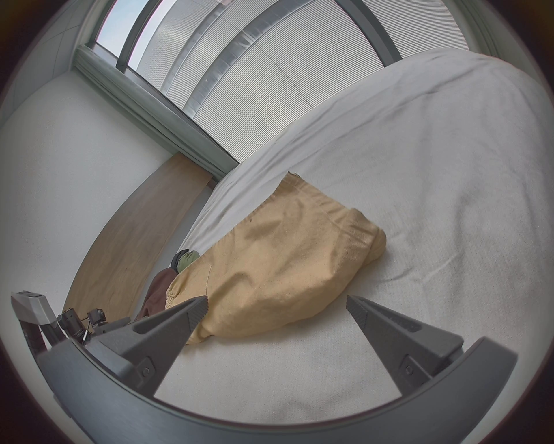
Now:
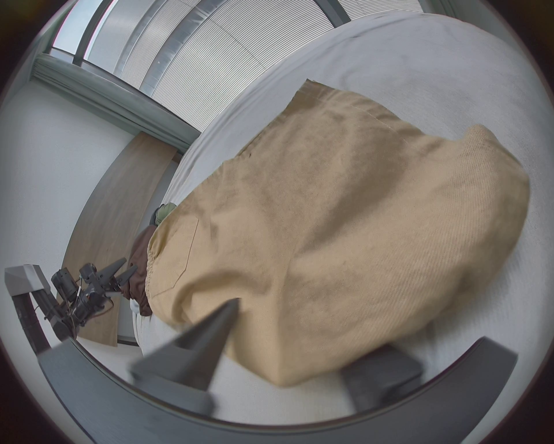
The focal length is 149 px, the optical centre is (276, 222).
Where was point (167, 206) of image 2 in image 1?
[189, 255]
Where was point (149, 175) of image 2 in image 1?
[180, 199]
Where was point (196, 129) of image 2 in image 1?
[234, 159]
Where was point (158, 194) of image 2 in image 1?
[186, 221]
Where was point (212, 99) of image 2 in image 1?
[253, 132]
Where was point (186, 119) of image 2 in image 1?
[225, 148]
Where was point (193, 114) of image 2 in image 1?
[232, 144]
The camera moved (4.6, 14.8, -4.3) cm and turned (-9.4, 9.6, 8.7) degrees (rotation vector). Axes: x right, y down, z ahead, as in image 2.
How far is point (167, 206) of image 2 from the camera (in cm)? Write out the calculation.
Match in image 1: (189, 255)
Lens distortion: too large to triangulate
Depth by eye ~ 43.9 cm
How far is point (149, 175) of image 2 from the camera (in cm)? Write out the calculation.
Match in image 1: (180, 199)
Lens distortion: too large to triangulate
Depth by eye ~ 86.9 cm
